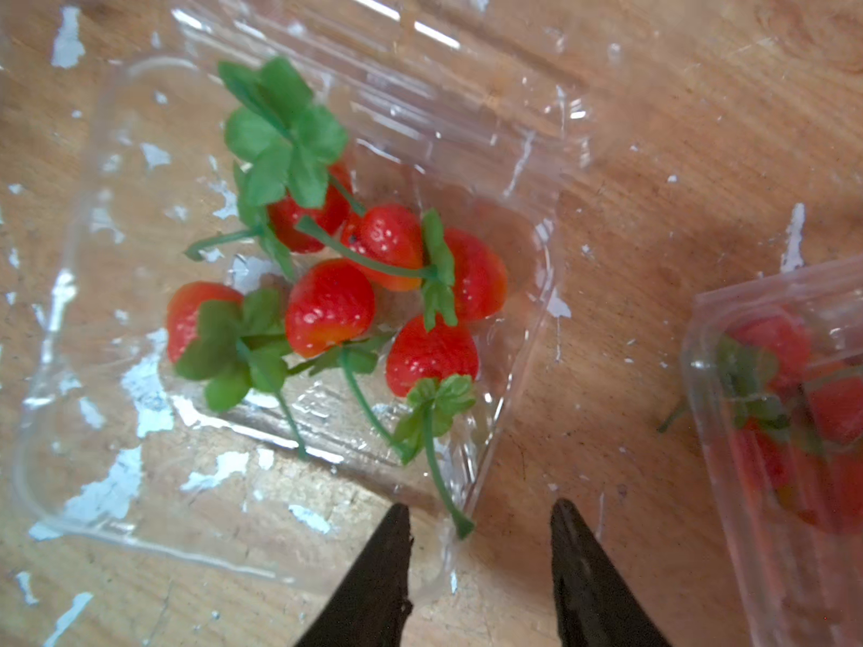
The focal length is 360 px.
> The open container near (105, 437) right of the gripper? Write 1 for yes and 0 for no.
0
> how far forward along the gripper's axis is the open container near (105, 437) relative to the finger tips
I need it in centimetres. Round it. Say it as you would aloud.
two centimetres
